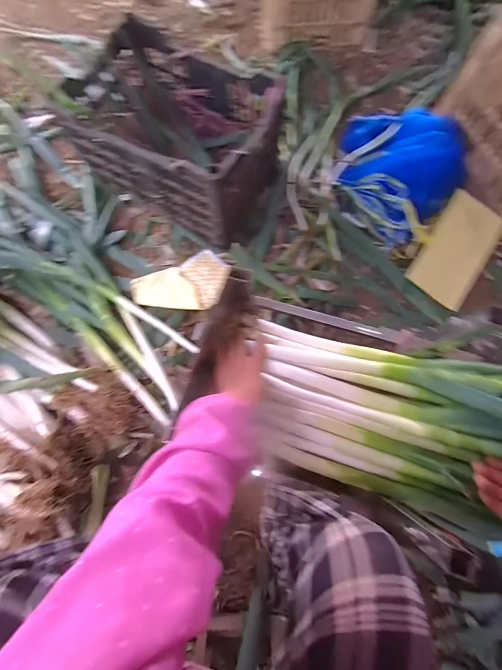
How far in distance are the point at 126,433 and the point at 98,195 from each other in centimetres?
68.1

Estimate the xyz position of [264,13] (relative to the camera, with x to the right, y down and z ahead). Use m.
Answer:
(0.050, -1.148, 1.082)

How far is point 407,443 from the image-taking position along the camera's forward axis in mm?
510

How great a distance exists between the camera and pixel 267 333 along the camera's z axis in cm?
60.3

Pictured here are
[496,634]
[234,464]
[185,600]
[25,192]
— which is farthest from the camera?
[25,192]

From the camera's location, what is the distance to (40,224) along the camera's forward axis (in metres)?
0.85

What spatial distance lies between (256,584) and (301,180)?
103.8 cm

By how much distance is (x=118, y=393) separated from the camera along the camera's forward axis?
70.7cm

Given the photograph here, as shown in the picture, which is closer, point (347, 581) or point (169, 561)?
point (169, 561)

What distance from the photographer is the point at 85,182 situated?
0.89 m

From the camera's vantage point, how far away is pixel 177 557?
22.7cm

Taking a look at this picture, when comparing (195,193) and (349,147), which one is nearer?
(195,193)

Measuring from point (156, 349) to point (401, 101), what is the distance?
3.679 feet

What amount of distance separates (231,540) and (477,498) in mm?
514

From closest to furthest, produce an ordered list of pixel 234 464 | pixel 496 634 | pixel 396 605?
1. pixel 396 605
2. pixel 234 464
3. pixel 496 634

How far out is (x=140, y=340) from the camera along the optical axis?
0.76 meters

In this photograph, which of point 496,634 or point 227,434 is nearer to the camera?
point 227,434

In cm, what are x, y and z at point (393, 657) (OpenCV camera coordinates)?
(11.8, 26.6, 25.0)

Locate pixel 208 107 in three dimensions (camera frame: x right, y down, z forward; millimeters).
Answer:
(-119, -639, 849)

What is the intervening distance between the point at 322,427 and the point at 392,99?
109.2cm

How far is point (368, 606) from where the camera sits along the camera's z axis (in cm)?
26.1

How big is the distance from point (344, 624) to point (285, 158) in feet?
3.47

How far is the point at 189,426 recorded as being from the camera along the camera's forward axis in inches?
15.28
